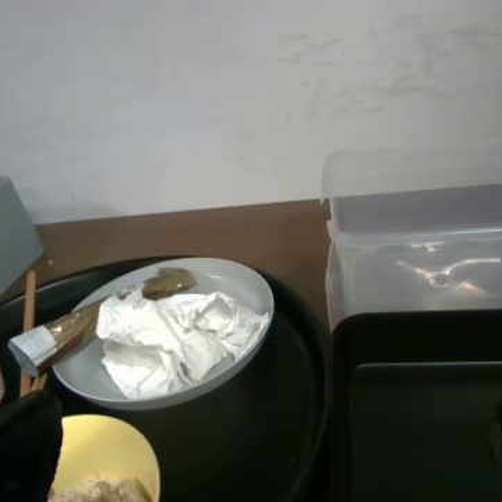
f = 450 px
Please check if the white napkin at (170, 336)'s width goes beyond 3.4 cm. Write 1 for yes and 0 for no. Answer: 1
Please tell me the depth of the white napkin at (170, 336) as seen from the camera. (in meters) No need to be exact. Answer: 0.31 m.
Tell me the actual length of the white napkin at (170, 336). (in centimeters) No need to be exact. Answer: 11 cm.
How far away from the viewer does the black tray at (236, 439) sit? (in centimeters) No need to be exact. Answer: 29 cm.
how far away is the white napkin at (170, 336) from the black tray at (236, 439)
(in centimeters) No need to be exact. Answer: 8 cm.
